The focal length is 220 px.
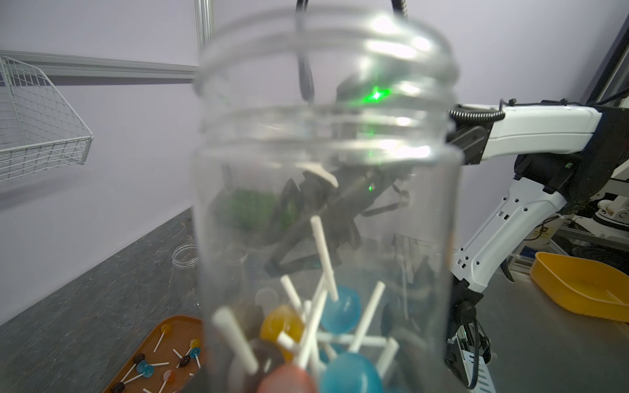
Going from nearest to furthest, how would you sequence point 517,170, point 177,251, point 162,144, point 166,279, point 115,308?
point 517,170
point 115,308
point 166,279
point 177,251
point 162,144

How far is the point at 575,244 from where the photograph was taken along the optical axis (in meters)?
0.901

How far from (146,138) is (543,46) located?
1.033 meters

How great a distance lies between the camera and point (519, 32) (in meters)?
0.540

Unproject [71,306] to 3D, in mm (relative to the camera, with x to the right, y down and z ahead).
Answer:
(-468, 201, 420)

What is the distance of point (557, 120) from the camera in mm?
273

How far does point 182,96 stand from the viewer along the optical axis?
2.196 feet

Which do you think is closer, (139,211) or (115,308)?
(115,308)

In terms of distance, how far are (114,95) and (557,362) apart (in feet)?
3.565

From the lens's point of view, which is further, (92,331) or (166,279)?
(166,279)

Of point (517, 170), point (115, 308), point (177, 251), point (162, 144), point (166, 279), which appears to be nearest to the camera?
point (517, 170)

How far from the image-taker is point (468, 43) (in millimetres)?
563

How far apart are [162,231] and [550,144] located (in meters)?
0.842

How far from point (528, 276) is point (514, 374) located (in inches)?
14.51

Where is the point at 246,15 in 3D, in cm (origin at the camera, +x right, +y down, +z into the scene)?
(-22.7, -53.4, 70.4)

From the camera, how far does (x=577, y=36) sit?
528 millimetres

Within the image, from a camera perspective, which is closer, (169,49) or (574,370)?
(574,370)

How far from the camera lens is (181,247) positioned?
0.588 metres

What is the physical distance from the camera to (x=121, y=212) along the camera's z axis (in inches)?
22.06

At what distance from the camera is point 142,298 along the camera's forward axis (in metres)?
0.452

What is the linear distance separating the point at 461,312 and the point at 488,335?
0.622 feet

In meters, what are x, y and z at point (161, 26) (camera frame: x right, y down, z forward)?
(-0.399, -0.402, 0.563)

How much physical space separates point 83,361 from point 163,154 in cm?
46.9
